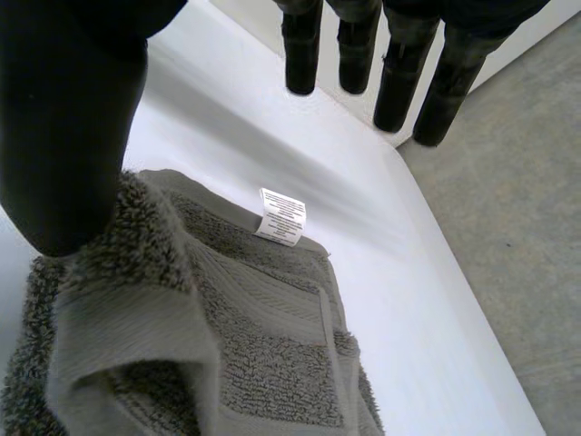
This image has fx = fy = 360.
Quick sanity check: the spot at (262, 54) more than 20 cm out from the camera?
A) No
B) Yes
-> B
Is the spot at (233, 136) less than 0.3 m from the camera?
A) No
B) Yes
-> A
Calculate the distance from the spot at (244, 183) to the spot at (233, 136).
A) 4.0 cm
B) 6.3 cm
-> B
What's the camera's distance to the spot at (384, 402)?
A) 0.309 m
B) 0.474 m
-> A
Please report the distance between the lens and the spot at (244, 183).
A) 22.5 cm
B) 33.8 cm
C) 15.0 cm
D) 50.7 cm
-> B
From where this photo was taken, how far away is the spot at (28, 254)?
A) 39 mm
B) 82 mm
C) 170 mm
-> C
